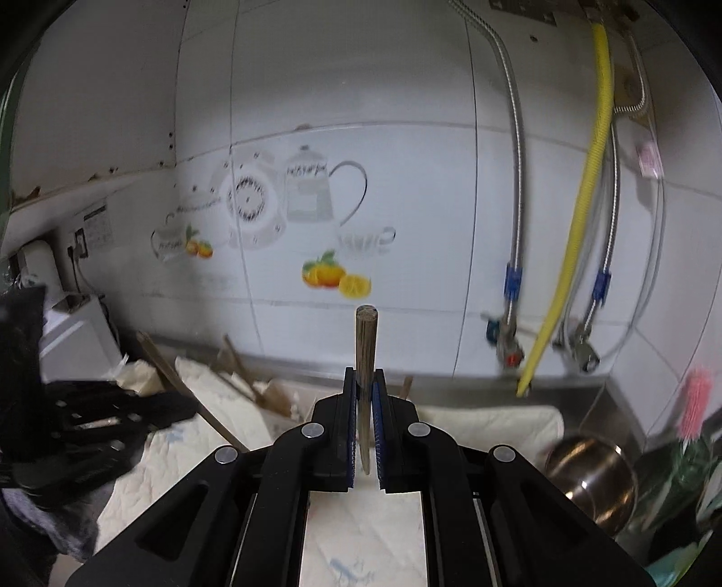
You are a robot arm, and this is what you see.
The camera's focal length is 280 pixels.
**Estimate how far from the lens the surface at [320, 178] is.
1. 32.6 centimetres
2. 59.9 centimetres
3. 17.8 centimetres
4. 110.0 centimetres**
1.

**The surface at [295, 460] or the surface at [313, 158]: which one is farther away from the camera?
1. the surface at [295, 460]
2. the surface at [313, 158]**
2.

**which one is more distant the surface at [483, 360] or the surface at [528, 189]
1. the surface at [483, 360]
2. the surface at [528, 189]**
1.

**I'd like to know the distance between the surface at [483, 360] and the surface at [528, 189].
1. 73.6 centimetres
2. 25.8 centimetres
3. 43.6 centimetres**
2.

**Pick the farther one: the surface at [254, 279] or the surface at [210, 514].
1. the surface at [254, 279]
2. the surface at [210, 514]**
1.

